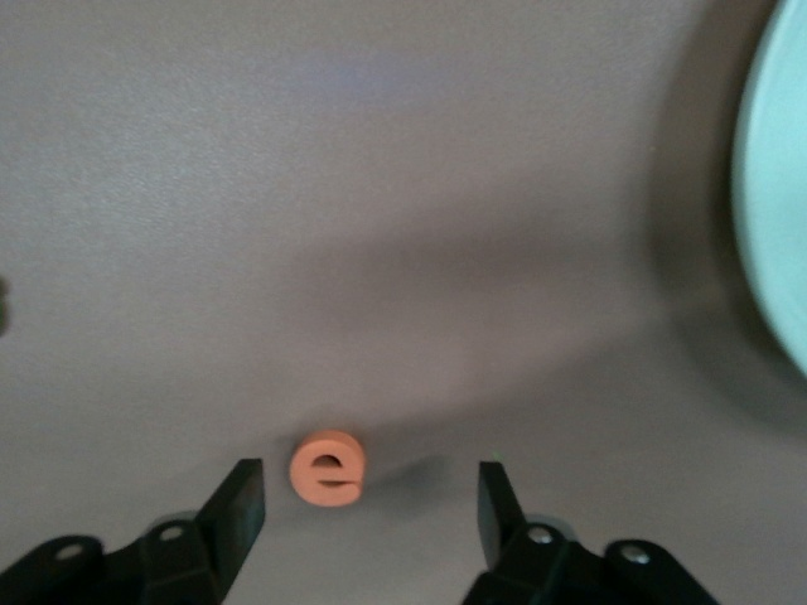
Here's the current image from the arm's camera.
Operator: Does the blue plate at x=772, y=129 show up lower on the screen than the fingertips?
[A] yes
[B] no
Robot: [B]
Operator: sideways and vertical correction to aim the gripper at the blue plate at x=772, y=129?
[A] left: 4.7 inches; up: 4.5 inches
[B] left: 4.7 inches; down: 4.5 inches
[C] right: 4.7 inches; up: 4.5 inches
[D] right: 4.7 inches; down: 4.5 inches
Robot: [C]
